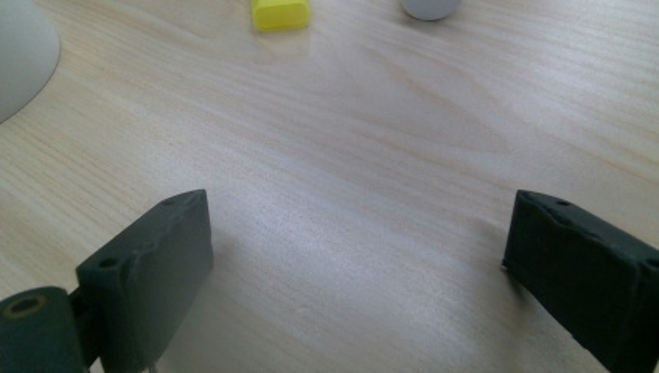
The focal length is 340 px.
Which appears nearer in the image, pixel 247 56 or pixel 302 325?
pixel 302 325

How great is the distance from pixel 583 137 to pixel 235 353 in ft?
0.442

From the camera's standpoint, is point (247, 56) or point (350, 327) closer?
point (350, 327)

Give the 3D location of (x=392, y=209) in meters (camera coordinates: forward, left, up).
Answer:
(0.107, -0.020, -0.007)

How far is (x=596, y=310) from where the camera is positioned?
6.2 cm

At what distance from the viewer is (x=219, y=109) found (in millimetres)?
126

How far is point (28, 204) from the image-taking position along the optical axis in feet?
0.357

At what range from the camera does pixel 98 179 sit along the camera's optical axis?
0.371ft

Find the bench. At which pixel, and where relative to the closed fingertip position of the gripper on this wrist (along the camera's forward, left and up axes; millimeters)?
(373, 140), offset (7, -7, 23)

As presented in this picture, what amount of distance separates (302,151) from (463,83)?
0.070 m

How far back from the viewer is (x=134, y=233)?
2.53 inches

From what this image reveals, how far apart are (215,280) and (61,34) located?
0.135m

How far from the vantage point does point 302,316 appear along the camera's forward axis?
0.093 m

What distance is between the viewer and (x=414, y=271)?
0.098m

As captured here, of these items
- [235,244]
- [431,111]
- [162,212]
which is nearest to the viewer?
[162,212]

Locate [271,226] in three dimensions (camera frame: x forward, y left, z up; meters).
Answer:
(0.105, 0.018, -0.012)

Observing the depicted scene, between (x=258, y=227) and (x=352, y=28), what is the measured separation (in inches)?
3.82

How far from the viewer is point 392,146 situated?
11.8 cm
